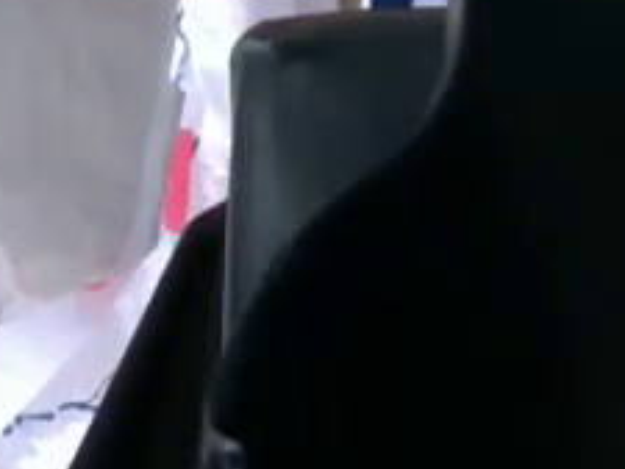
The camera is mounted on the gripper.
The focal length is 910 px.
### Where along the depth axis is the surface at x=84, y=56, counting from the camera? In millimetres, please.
about 363 mm

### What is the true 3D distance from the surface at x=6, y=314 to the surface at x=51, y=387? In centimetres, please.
about 9.6 cm

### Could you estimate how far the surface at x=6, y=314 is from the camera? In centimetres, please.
about 34.4 cm

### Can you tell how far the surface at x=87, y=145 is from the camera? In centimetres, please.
about 36.0 cm

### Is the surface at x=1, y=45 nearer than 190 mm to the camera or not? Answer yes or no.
no

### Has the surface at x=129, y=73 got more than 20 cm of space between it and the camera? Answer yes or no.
yes

